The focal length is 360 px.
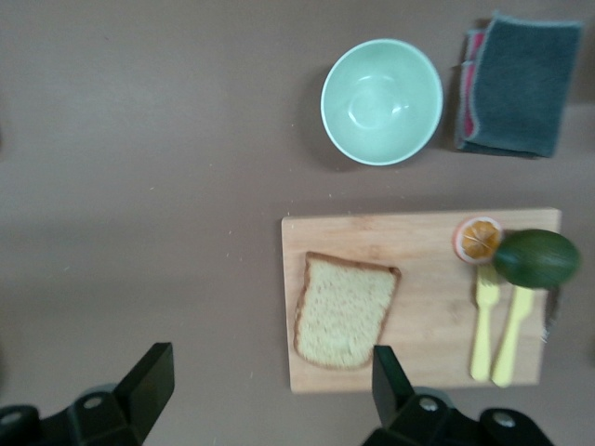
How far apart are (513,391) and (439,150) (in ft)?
1.153

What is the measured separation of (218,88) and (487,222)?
34.9cm

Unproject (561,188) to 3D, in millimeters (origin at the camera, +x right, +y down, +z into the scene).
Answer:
(313, -44, 427)

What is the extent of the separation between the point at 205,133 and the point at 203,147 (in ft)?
0.054

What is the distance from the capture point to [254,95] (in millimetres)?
408

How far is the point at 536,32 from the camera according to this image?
37.8 centimetres

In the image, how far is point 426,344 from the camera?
1.531 ft

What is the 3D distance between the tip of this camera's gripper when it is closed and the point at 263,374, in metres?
0.362

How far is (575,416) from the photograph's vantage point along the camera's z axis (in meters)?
0.500

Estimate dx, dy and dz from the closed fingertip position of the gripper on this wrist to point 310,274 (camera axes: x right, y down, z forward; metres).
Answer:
(0.024, 0.000, 0.265)

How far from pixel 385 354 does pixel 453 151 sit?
0.345 metres

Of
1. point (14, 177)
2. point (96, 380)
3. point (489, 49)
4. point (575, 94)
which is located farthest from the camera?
point (96, 380)

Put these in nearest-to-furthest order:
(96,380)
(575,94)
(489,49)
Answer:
(489,49)
(575,94)
(96,380)

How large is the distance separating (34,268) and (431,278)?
505 millimetres

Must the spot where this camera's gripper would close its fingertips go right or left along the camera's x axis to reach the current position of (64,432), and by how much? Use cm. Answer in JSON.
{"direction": "left", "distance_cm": 5.4}

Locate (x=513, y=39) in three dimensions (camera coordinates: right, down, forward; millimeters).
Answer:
(227, -196, 378)

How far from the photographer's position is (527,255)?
38.0 cm

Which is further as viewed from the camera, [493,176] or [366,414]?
[366,414]

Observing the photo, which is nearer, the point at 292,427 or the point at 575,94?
the point at 575,94

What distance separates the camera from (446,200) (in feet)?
1.422

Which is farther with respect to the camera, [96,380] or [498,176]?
[96,380]

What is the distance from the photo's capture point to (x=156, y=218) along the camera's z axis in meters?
0.443

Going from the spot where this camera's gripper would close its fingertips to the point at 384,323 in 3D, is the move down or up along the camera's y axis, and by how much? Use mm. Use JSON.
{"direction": "down", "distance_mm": 62}

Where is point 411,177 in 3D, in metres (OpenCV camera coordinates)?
(0.133, -0.057, 0.428)

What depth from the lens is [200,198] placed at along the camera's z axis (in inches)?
17.18

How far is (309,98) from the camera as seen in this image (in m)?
0.408

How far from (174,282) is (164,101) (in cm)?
22.2
